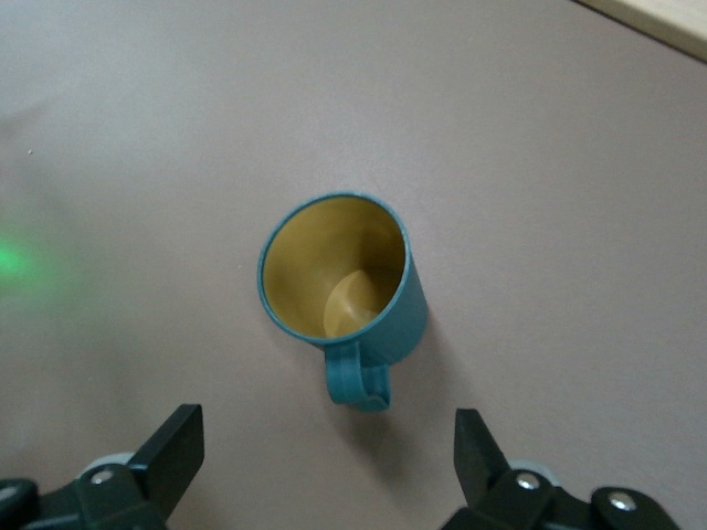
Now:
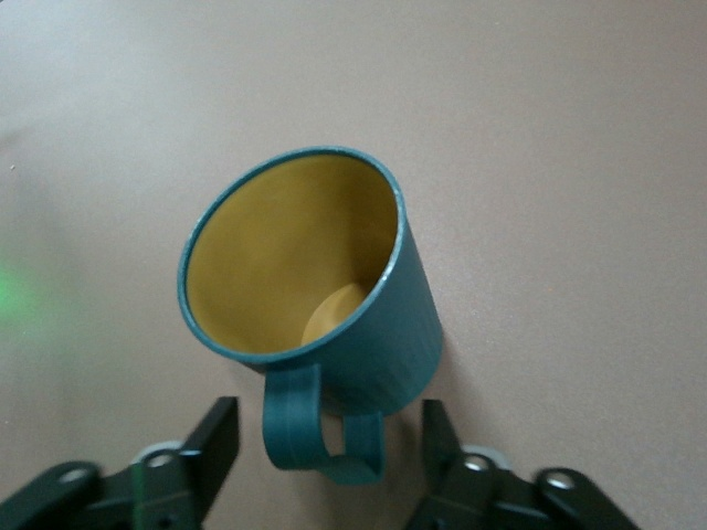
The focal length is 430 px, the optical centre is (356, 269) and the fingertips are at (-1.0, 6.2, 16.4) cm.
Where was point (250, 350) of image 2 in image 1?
[314, 334]
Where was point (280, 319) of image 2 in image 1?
[310, 300]
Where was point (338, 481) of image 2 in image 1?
[362, 410]
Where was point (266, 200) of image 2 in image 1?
[306, 224]
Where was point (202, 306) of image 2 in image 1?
[274, 301]
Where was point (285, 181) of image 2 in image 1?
[319, 212]
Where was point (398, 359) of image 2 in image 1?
[402, 333]
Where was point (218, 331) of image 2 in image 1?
[287, 319]
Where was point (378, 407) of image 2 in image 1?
[385, 361]
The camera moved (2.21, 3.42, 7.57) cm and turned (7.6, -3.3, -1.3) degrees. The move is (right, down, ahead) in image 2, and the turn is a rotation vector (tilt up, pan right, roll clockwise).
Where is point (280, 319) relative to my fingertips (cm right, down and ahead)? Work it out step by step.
In image 1: (310, 300)
Lens distortion: small
Without the rotation = (310, 300) rotated by (-7.6, 3.3, 1.3) degrees = (333, 357)
Parallax in x = 333 - 280 = 53 px
Pixels from centre = 333 - 356 = -23 px
Depth = (focal length * move right - pixels from centre * move ahead) / parallax = (430 * 2.21 - (-23) * 7.57) / 53 = (950.3 - (-174.11)) / 53 = 1124.41 / 53 = 21.2 cm
Right of the camera = (x - centre x) * depth / focal length = (280 - 356) * 21.2 / 430 = -3.7 cm
Down from the camera = (y - centre y) * depth / focal length = (319 - 269) * 21.2 / 430 = 2.5 cm
From the fingertips = (right, down, depth) - fingertips = (-3.7, 2.5, 21.2) - (-1.0, 6.2, 16.4) = (-2.7, -3.7, 4.8) cm
Between the fingers? no
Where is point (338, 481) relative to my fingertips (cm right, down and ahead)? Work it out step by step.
In image 1: (362, 410)
Lens distortion: small
Without the rotation = (362, 410) rotated by (-7.6, 3.3, 1.3) degrees = (384, 477)
Parallax in x = 384 - 338 = 46 px
Pixels from centre = 384 - 356 = 28 px
Depth = (focal length * move right - pixels from centre * move ahead) / parallax = (430 * 2.21 - 28 * 7.57) / 46 = (950.3 - 211.96) / 46 = 738.34 / 46 = 16.1 cm
Right of the camera = (x - centre x) * depth / focal length = (338 - 356) * 16.1 / 430 = -0.7 cm
Down from the camera = (y - centre y) * depth / focal length = (481 - 269) * 16.1 / 430 = 7.9 cm
From the fingertips = (right, down, depth) - fingertips = (-0.7, 7.9, 16.1) - (-1.0, 6.2, 16.4) = (0.3, 1.7, -0.3) cm
Between the fingers? maybe
